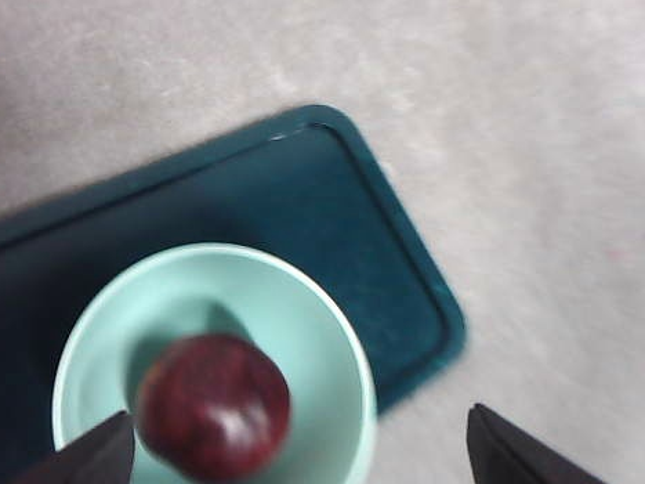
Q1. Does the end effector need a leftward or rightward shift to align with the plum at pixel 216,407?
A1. Left.

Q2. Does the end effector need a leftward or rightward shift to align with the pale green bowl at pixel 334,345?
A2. Right.

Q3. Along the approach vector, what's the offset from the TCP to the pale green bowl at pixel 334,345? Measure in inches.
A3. 5.4 in.

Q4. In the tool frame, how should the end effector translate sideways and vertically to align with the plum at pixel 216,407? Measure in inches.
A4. 1.4 in left, 2.5 in down.

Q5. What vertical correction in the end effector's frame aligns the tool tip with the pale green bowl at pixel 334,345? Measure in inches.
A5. 2.0 in down.

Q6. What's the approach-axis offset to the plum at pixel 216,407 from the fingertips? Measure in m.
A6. 0.109 m.

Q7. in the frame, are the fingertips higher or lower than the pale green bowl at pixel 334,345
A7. Lower.

